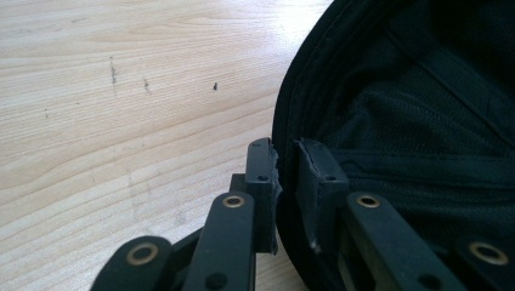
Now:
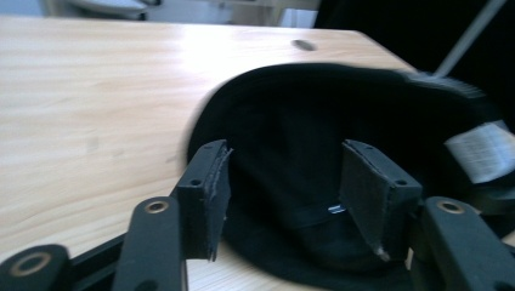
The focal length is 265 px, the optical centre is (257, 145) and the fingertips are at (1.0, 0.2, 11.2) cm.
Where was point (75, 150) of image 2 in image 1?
[96, 83]
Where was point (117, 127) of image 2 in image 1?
[144, 49]
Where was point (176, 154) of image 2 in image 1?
[226, 79]
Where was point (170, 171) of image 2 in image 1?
[220, 102]
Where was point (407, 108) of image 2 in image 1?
out of view
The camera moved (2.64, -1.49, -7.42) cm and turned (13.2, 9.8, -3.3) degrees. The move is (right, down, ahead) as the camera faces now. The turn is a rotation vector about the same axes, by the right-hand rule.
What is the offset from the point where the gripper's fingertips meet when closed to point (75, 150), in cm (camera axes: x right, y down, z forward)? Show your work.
In image 1: (96, 83)
Lens distortion: small
With the camera's turn undone = (96, 83) rotated by (-13.2, -9.8, 3.3) degrees = (36, 130)
Shift in x = 36 - 75 = -39 px
Pixels from centre = 36 - 257 = -221 px
Depth = (focal length * move right - pixels from centre * move ahead) / shift = (265 * 2.64 - (-221) * (-7.42)) / (-39) = (699.6 - 1639.82) / (-39) = -940.22 / (-39) = 24.1 cm
Right of the camera ≈ -16.7 cm
Down from the camera ≈ 0.5 cm
From the fingertips = (right, down, depth) - fingertips = (-16.7, 0.5, 24.1) - (1.0, 0.2, 11.2) = (-17.7, 0.3, 12.9) cm
Between the fingers? no
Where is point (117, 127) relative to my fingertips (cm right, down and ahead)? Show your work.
In image 1: (144, 49)
Lens distortion: small
With the camera's turn undone = (144, 49) rotated by (-13.2, -9.8, 3.3) degrees = (99, 101)
Shift in y = 101 - 127 = -26 px
Pixels from centre = 101 - 145 = -44 px
Depth = (focal length * move down - pixels from centre * move ahead) / shift = (265 * (-1.49) - (-44) * (-7.42)) / (-26) = (-394.85 - 326.48) / (-26) = -721.33 / (-26) = 27.7 cm
Right of the camera ≈ -14.8 cm
Down from the camera ≈ -1.9 cm
From the fingertips = (right, down, depth) - fingertips = (-14.8, -1.9, 27.7) - (1.0, 0.2, 11.2) = (-15.8, -2.1, 16.5) cm
Between the fingers? no
